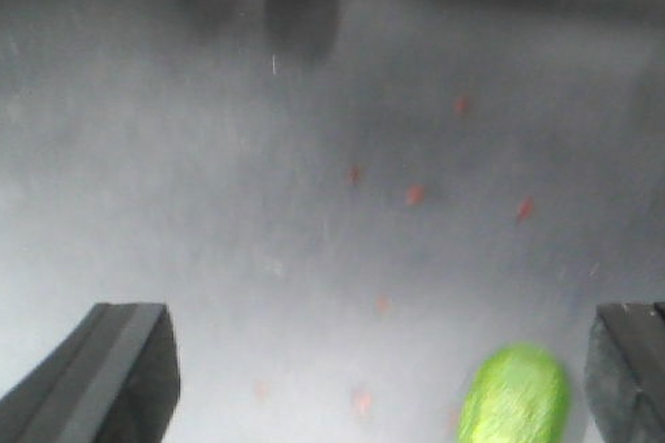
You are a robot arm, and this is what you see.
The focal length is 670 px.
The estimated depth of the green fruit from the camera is 33.2 centimetres.
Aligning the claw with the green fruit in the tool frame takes 6.7 centimetres right and 16.2 centimetres down.
